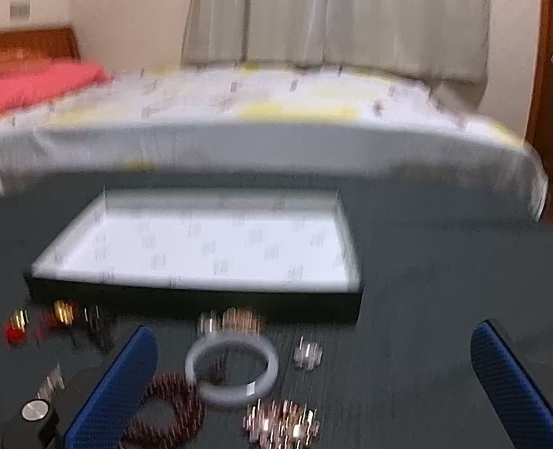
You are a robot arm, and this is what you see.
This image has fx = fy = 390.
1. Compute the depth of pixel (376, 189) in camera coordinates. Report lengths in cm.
I'd estimate 63.7 cm.
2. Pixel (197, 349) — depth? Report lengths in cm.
28.4 cm, roughly.
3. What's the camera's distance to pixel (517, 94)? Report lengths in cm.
Approximately 186.2 cm.
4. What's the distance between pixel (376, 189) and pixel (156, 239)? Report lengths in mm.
Approximately 371 mm.
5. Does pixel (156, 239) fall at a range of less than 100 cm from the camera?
Yes
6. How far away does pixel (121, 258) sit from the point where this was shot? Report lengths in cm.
Roughly 41.6 cm.
